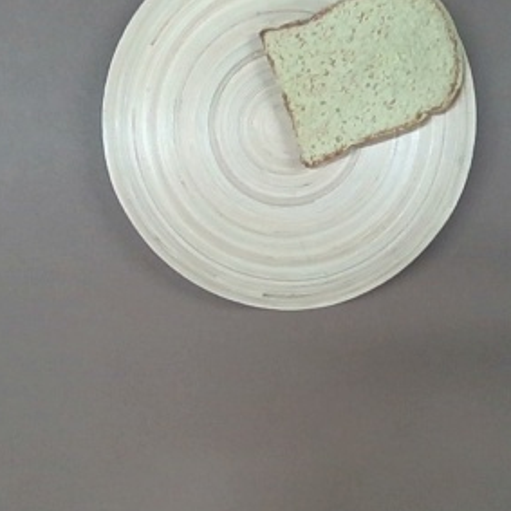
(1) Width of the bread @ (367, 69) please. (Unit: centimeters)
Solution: 14.3 cm
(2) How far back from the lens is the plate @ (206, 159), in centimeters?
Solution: 60.3 cm
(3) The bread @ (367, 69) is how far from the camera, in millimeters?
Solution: 555 mm
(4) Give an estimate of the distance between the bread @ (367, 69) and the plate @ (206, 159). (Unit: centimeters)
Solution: 15.2 cm
